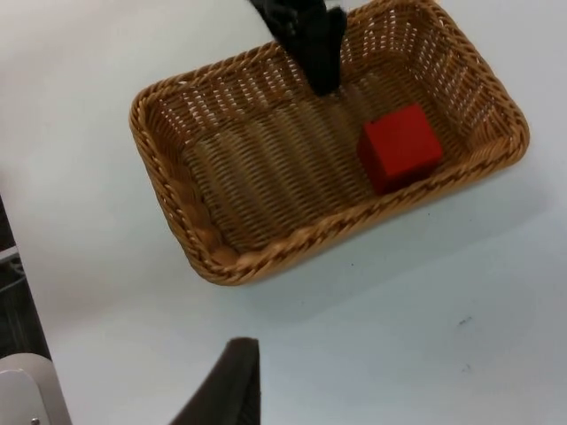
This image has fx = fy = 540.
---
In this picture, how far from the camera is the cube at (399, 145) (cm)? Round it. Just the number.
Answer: 43
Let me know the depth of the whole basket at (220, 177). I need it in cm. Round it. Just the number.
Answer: 48
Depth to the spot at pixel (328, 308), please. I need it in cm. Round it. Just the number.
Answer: 45
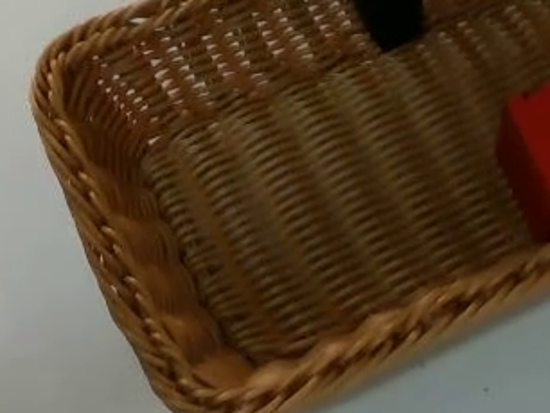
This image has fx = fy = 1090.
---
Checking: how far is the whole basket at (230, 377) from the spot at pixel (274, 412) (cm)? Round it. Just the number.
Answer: 3
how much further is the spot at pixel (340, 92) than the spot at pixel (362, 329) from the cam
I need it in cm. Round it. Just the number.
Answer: 8
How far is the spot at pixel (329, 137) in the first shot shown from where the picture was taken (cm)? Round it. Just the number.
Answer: 50
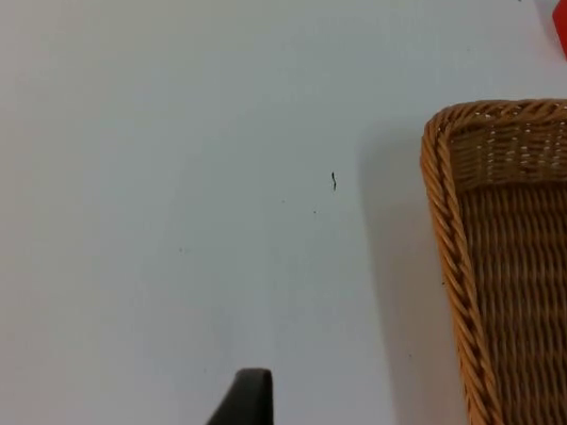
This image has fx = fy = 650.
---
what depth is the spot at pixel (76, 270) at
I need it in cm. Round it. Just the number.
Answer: 39
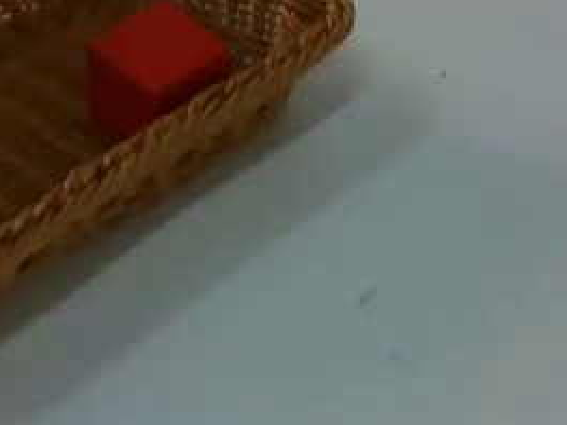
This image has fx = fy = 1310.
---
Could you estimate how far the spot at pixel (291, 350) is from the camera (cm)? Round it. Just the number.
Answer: 56
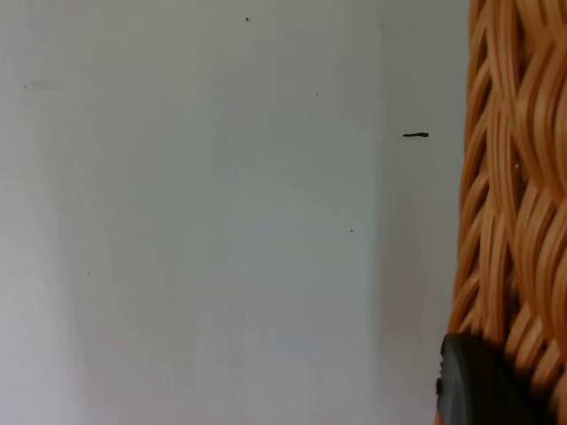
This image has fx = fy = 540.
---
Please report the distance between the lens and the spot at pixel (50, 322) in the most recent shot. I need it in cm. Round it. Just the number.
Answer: 23
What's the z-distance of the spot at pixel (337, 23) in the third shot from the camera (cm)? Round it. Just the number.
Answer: 49
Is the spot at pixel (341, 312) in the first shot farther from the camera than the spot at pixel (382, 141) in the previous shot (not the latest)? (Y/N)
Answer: N
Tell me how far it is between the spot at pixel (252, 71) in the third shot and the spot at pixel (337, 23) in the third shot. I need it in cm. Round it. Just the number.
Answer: 8
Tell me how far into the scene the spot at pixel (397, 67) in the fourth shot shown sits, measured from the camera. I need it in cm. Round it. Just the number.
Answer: 72
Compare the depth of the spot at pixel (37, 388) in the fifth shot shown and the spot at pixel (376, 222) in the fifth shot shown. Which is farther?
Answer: spot at pixel (376, 222) in the fifth shot shown
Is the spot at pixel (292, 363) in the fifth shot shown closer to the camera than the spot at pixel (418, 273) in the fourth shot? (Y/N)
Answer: Y
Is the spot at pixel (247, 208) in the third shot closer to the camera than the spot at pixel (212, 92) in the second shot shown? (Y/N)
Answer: Y
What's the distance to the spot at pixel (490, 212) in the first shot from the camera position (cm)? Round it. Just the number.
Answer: 48
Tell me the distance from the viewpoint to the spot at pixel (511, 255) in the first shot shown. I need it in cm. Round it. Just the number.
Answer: 46
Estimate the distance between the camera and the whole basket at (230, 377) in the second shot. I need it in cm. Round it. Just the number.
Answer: 43
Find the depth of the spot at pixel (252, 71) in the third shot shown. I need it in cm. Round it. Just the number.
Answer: 46
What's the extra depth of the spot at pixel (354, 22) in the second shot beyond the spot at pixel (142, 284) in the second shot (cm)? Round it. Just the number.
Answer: 9
